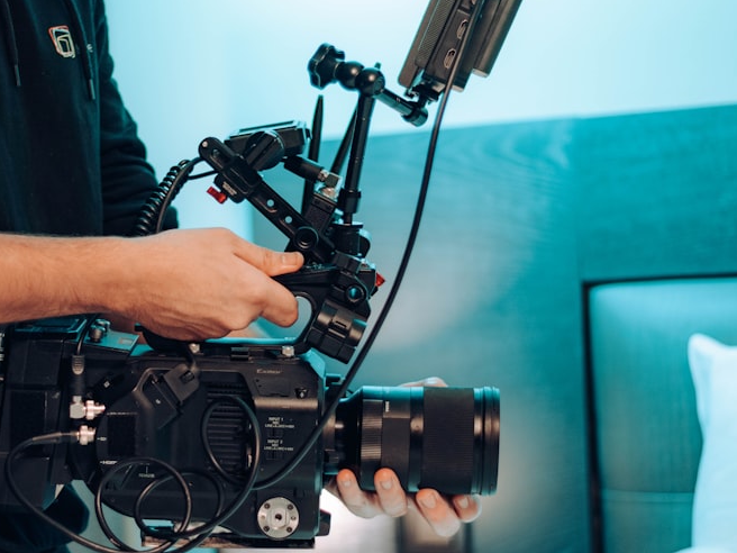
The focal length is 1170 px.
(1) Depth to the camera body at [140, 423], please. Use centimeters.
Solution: It's 86.0 cm away.
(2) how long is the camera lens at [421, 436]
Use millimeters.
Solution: About 130 mm, I think.
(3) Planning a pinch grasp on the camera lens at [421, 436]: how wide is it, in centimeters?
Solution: It's about 8.0 cm across.
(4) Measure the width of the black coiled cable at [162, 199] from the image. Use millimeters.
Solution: Close to 18 mm.
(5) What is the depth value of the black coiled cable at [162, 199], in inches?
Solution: About 37.1 in.
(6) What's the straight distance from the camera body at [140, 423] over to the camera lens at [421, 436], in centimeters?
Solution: 22.5 cm or so.
